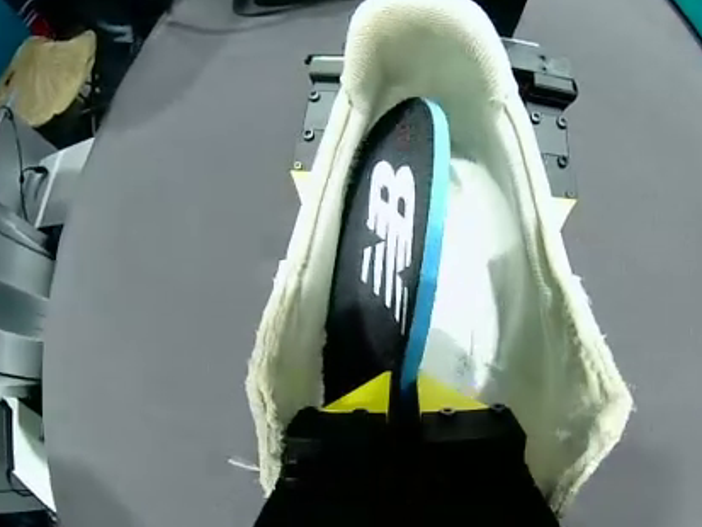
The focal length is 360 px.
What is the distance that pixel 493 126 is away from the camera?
0.098 metres

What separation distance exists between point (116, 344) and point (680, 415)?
350mm

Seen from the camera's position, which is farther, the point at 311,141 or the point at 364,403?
the point at 311,141

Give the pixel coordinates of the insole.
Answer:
(388, 243)

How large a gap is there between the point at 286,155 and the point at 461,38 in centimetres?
15.4

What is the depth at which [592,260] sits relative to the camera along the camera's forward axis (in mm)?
157

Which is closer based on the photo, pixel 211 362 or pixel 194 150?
pixel 211 362

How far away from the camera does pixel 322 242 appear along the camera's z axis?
0.103m

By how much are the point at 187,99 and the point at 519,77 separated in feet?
0.837

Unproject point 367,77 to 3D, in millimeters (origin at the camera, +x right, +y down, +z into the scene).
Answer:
(4, -55, 97)

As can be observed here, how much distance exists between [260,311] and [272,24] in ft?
0.825

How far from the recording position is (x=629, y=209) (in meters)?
0.158

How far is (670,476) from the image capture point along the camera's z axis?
0.361 ft

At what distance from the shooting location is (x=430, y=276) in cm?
9.5

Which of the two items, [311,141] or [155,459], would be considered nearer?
[311,141]

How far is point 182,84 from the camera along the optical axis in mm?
269

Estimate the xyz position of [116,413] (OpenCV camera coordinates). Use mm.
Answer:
(-164, 103, 193)

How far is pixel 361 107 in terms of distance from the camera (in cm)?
10.6
